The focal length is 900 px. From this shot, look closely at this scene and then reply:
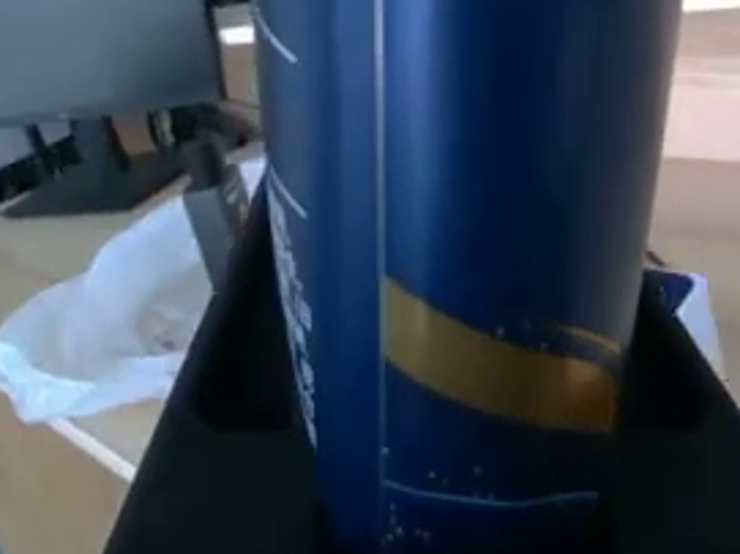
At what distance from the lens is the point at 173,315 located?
0.676 meters

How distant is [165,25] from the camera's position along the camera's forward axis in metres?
0.896

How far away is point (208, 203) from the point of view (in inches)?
26.65

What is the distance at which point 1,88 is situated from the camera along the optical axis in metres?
1.034

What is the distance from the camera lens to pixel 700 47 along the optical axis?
66.2 cm

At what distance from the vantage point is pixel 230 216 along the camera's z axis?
2.236 feet

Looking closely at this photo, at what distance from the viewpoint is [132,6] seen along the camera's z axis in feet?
2.975

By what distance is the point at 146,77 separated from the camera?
3.038 ft
